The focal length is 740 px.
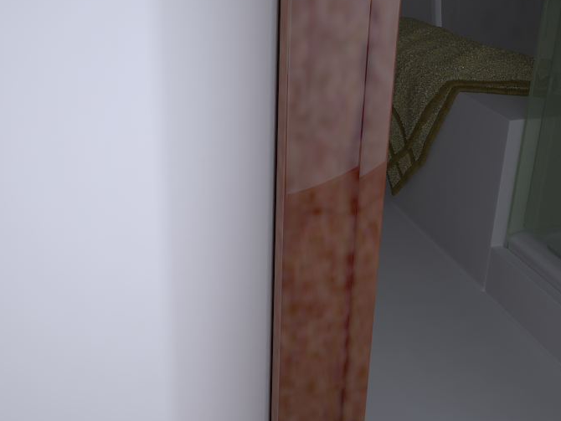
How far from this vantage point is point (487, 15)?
317cm

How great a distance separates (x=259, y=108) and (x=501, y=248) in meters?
1.42

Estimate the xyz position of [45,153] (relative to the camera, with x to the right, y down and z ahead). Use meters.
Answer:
(-0.17, -0.04, 0.52)

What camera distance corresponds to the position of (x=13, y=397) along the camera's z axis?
596mm

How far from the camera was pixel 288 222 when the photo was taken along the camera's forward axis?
0.54 m

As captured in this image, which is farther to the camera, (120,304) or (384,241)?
(384,241)

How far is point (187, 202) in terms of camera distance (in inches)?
22.4

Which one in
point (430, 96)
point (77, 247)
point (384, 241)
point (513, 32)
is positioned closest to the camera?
point (77, 247)

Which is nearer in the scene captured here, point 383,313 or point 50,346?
point 50,346

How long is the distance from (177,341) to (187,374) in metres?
0.04

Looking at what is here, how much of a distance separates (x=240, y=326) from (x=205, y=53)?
9.5 inches

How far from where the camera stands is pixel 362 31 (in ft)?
1.62

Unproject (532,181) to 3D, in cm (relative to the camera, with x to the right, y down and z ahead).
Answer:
(58, -7, 177)

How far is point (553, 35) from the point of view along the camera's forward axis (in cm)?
162

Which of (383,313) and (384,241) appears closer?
(383,313)

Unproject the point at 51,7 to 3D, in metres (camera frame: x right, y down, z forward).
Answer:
(-0.15, -0.13, 0.47)

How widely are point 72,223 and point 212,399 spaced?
215 mm

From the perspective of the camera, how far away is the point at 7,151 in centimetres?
51

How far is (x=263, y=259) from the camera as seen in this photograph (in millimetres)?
613

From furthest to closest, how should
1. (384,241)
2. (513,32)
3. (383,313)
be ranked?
1. (513,32)
2. (384,241)
3. (383,313)

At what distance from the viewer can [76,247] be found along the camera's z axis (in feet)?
1.82

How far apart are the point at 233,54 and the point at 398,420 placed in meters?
1.12

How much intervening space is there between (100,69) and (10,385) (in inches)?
10.6
